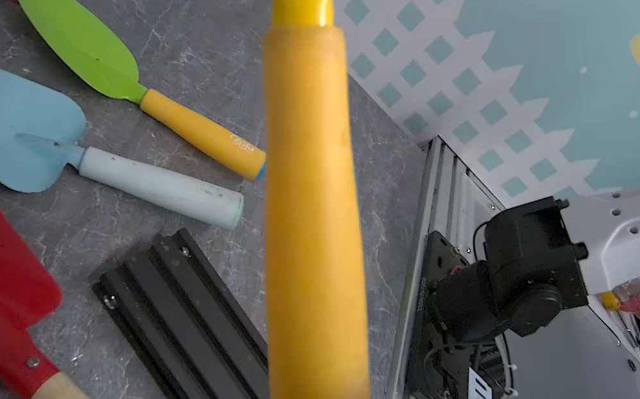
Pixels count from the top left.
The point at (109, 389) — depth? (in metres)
0.228 m
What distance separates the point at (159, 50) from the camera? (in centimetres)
37.4 cm
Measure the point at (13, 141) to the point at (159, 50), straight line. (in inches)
6.2 in
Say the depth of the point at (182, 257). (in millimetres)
271 mm
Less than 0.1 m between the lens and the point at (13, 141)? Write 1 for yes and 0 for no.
0
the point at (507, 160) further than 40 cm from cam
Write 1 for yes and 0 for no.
1
